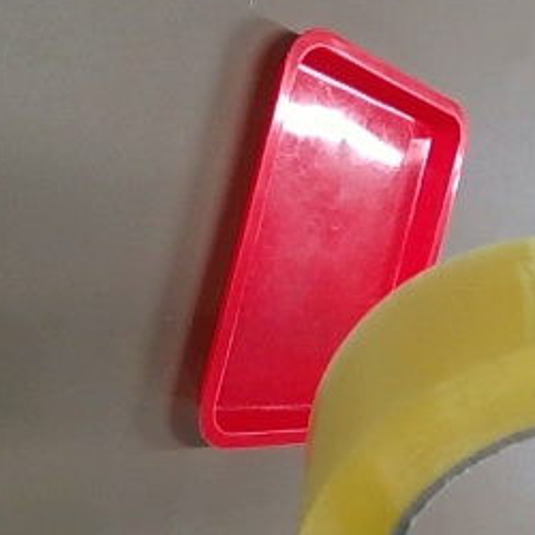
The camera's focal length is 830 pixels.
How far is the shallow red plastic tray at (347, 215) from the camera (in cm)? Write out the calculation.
Real span ≈ 34.8 cm
Opposite edges: (287, 444), (385, 65)
Apparent span = √((385 − 287)² + (444 − 65)²) = 391 px
Distance from the camera = focal length × real span ÷ apparent span = 830 × 34.8 ÷ 391 = 73.9 cm
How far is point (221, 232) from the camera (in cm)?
65.5
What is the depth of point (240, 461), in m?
0.74
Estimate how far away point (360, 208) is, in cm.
78.4
